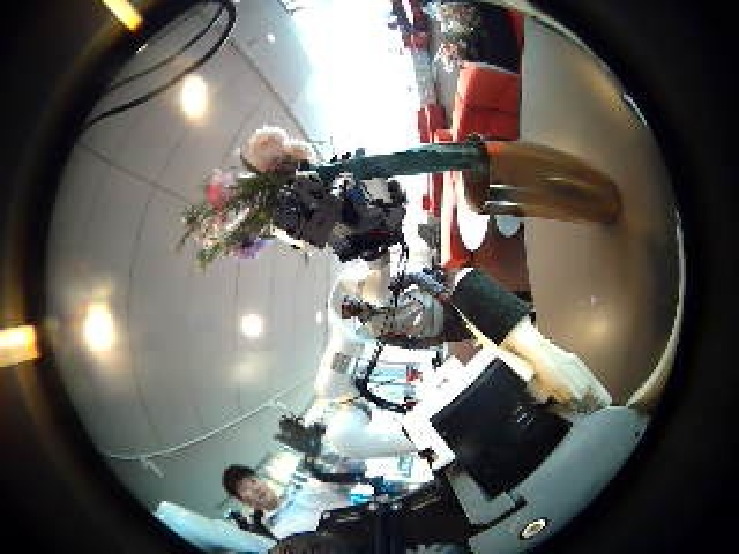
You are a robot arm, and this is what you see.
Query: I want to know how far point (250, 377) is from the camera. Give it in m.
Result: About 1.654m
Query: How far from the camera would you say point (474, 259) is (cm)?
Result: About 241.5cm
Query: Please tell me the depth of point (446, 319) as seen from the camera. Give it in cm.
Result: About 103.4cm
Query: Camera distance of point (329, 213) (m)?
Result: About 0.189m
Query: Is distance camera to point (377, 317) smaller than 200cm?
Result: Yes
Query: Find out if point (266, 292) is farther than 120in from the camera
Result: No
